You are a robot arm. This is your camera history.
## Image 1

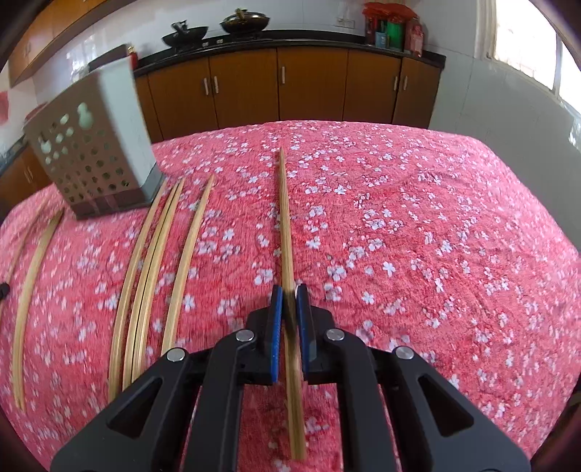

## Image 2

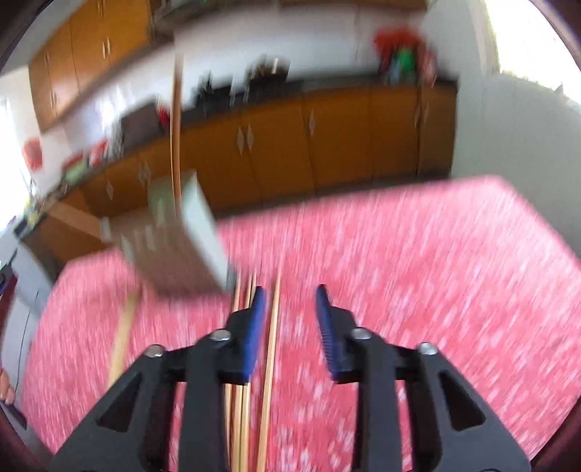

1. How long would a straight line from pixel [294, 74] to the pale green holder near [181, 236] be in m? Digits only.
1.832
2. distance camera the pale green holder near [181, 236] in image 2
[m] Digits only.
0.214
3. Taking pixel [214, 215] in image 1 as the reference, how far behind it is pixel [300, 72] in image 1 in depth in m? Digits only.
0.867
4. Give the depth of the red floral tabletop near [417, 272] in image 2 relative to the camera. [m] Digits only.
0.257
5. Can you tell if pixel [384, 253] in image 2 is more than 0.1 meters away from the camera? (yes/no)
Yes.
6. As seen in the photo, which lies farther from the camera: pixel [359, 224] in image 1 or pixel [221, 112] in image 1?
pixel [221, 112] in image 1
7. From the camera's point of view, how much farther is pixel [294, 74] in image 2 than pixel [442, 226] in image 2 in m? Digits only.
1.175
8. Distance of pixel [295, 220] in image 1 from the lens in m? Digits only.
0.174
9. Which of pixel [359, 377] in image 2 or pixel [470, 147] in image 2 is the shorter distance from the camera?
pixel [359, 377] in image 2
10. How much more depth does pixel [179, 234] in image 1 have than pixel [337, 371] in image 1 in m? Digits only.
0.100
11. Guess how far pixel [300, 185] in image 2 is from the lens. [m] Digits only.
1.518
